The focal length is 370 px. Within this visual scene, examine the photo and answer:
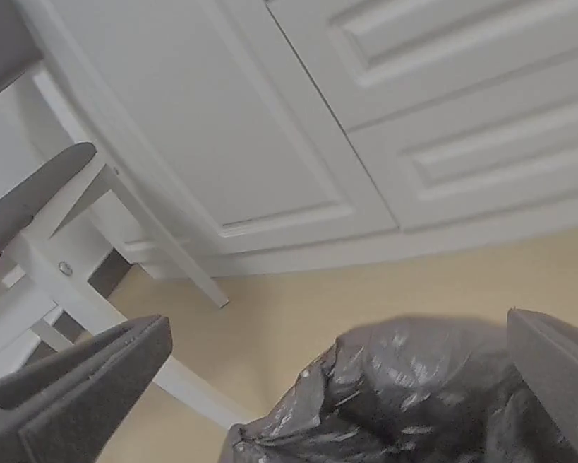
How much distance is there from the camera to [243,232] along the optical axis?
2.273 ft

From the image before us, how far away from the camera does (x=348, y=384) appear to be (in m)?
0.228

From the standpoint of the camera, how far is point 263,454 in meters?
0.230

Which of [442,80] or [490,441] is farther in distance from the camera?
[442,80]

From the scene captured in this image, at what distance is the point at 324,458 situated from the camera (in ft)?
0.743

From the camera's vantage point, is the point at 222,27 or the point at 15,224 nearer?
the point at 15,224

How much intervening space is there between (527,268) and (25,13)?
0.897 meters

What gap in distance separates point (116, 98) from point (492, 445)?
64.2cm

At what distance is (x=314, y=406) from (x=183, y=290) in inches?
30.02

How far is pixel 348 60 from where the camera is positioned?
1.204ft

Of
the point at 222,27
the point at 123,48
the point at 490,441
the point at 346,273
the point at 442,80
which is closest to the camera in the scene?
the point at 490,441

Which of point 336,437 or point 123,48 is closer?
point 336,437

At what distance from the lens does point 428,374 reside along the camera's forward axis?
205 millimetres

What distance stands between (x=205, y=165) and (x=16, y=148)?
2.043 ft

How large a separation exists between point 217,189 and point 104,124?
243 mm

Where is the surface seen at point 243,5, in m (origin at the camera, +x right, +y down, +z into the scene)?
(-0.057, -0.249, 0.360)

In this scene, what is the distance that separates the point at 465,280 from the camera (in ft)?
1.649

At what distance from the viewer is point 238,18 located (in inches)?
14.76

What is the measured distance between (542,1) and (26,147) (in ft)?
3.460

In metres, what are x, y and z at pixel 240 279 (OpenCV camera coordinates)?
(-0.108, 0.108, 0.838)

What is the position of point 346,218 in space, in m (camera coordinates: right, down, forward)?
(0.088, -0.018, 0.563)

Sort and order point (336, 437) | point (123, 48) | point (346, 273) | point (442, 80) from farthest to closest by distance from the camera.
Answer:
point (346, 273)
point (123, 48)
point (442, 80)
point (336, 437)

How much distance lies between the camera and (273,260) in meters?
0.737
